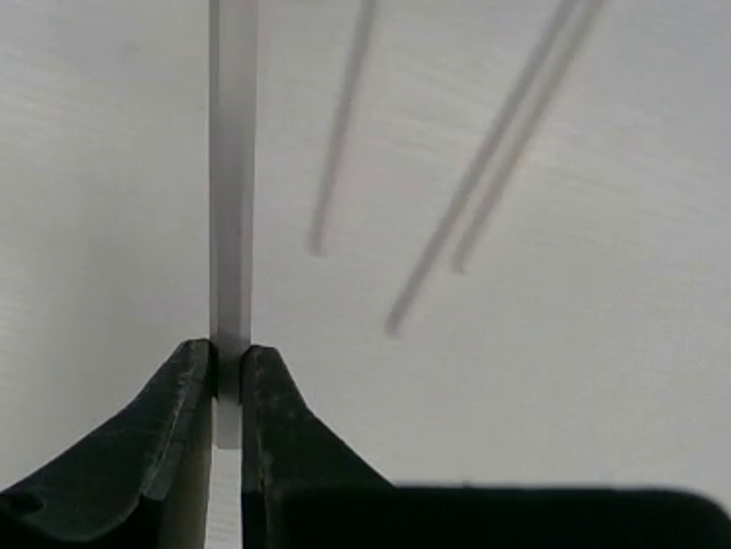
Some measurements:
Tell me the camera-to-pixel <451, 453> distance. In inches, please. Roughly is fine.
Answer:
Depth: 13 inches.
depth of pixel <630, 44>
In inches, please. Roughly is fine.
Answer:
It's about 12 inches away.
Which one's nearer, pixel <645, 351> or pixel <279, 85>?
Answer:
Pixel <279, 85> is nearer the lens.
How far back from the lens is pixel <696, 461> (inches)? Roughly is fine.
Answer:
Estimated at 15 inches.
